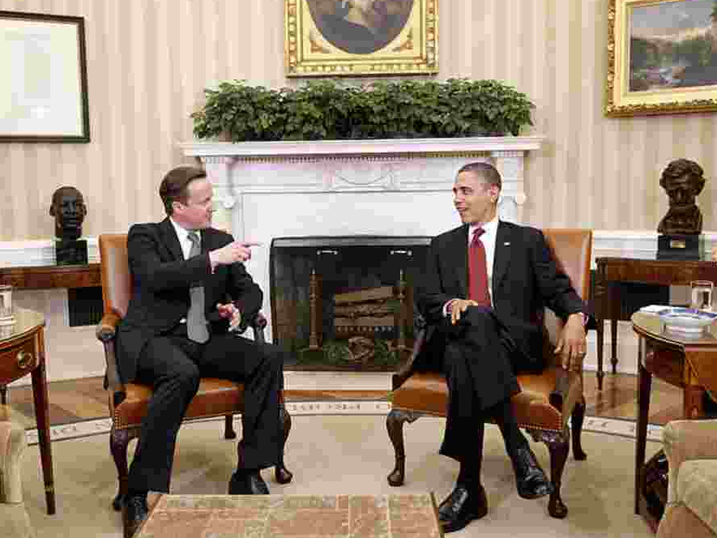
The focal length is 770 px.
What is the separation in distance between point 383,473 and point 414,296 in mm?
1999

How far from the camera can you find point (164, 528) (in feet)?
6.56

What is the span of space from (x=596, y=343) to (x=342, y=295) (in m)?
1.79

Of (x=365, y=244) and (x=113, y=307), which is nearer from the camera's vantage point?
(x=113, y=307)

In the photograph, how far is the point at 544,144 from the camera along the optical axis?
5.59 metres

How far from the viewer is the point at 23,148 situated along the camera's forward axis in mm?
5414

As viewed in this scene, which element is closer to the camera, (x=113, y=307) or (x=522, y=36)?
(x=113, y=307)

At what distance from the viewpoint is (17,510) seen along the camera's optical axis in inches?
90.2

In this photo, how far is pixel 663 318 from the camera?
294 centimetres

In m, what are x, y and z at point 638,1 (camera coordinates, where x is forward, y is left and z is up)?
(5.25, -1.89, 1.81)

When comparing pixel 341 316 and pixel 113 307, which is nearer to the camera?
pixel 113 307

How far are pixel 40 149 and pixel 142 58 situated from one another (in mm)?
982

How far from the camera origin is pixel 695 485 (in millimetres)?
2088

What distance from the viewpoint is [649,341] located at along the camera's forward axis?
2.89 metres

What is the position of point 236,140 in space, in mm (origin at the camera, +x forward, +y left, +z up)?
(5305, 841, 882)

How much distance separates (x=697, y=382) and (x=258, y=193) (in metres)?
3.52

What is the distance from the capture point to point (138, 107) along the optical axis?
5632mm

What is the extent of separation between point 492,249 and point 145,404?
5.31 ft

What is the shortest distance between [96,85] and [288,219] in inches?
66.7

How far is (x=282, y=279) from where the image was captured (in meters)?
5.45

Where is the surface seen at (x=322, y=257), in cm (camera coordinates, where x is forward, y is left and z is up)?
(542, 25, 8)
